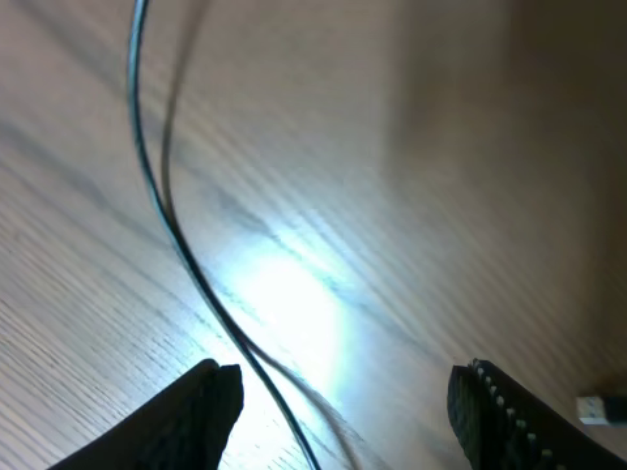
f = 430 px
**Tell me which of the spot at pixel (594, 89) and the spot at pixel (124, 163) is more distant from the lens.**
the spot at pixel (124, 163)

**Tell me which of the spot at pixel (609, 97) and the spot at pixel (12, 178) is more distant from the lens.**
the spot at pixel (12, 178)

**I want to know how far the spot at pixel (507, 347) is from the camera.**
21.8 centimetres

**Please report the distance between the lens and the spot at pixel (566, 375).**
21.6 centimetres

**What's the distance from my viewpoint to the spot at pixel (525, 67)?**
19.3 centimetres

